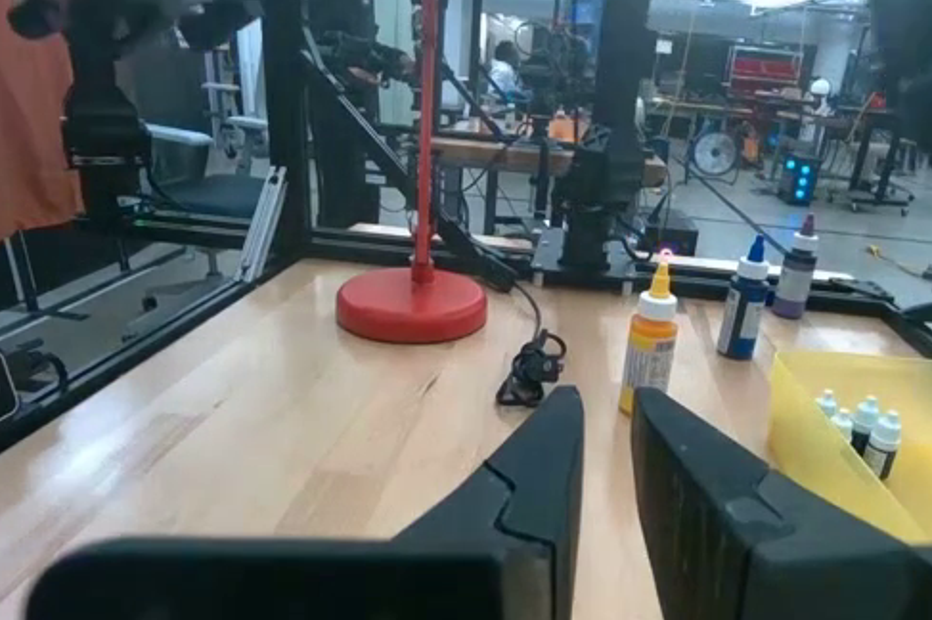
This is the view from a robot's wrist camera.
**Question:** Is the orange bottle located at column 653, row 322's pixel column index in the image lower than the white cap located at column 887, row 433's?
**Answer:** Yes.

**Question:** If you read the image row by row starting at the bottom edge, which of the white cap located at column 887, row 433 or the orange bottle located at column 653, row 322 comes up first?
**Answer:** The white cap.

**Question:** Is the orange bottle located at column 653, row 322 closer to the image's right edge than to its left edge?
**Answer:** Yes.

